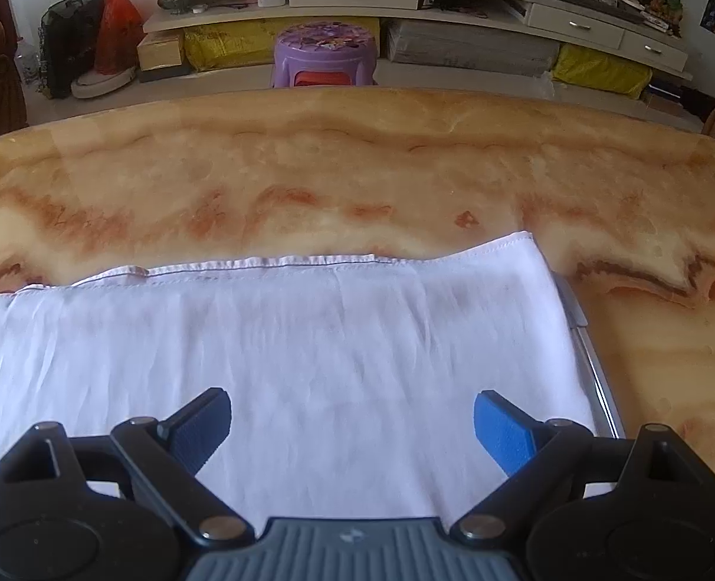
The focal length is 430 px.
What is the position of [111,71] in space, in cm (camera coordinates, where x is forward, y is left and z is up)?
(135.7, 94.8, 85.1)

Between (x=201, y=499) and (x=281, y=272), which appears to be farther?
(x=281, y=272)

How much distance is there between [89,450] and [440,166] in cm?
34.1

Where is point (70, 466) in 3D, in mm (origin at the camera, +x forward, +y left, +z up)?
(65, 54, -33)

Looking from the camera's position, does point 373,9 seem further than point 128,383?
Yes

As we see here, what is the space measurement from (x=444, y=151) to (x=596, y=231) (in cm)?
14.9

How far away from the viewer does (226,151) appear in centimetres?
35.7

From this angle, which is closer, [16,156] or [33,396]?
[33,396]

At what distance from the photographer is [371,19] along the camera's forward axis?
4.577 feet

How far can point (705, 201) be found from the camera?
38.5 cm

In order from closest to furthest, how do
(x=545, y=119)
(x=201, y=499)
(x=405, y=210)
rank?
(x=201, y=499) → (x=405, y=210) → (x=545, y=119)

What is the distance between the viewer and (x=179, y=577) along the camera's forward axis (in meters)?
0.04

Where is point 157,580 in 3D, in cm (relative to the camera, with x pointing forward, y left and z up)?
(4.2, 2.5, -3.7)

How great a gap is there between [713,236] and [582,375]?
0.30 metres

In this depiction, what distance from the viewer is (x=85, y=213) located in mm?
306

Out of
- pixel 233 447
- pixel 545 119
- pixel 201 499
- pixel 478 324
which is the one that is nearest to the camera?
pixel 201 499

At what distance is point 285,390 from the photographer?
0.21m

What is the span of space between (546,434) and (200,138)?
0.38 meters

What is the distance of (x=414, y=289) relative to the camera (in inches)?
10.08

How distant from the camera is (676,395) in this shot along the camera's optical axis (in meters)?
0.24

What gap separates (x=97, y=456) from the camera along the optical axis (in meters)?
0.08

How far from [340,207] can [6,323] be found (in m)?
0.25

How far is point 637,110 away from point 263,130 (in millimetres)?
1948
